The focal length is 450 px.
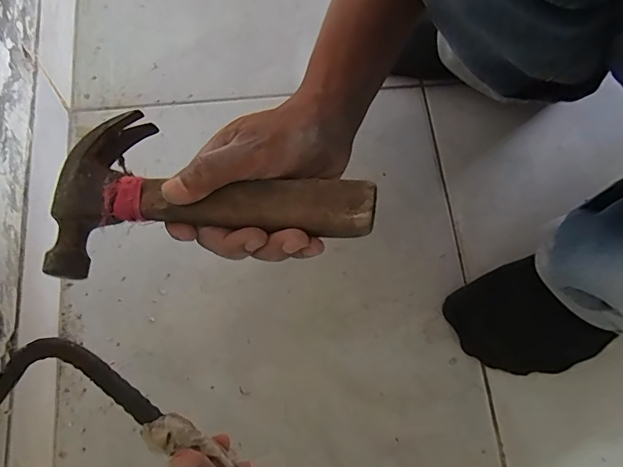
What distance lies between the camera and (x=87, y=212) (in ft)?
0.941

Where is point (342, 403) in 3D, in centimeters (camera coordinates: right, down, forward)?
(2.6, 15.4, 41.4)

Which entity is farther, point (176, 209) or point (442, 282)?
point (442, 282)

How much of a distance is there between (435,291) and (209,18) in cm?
40.0

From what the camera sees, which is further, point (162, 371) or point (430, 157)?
point (430, 157)

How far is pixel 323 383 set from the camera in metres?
0.417

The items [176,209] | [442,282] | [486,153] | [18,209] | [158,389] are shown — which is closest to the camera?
[176,209]

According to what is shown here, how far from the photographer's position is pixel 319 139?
27.8cm

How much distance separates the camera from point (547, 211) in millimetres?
486

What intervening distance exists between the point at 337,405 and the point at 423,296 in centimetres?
13.6

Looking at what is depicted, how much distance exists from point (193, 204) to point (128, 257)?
192mm

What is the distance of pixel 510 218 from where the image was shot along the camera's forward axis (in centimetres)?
48.7

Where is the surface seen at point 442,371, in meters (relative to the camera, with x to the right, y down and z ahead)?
(0.121, 0.130, 0.444)

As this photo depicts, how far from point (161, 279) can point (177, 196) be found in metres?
0.187

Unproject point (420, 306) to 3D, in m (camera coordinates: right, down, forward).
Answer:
(0.103, 0.071, 0.455)

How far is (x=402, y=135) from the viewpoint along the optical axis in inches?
19.99

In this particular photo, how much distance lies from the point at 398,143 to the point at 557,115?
0.171 metres

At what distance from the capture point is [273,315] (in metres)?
0.433

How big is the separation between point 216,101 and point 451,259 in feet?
0.989

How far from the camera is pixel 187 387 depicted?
40.4 cm

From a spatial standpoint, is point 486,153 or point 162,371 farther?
point 486,153

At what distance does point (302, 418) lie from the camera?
1.327ft

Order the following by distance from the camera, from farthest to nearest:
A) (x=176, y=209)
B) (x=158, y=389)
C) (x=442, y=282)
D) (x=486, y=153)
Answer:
(x=486, y=153) > (x=442, y=282) > (x=158, y=389) > (x=176, y=209)
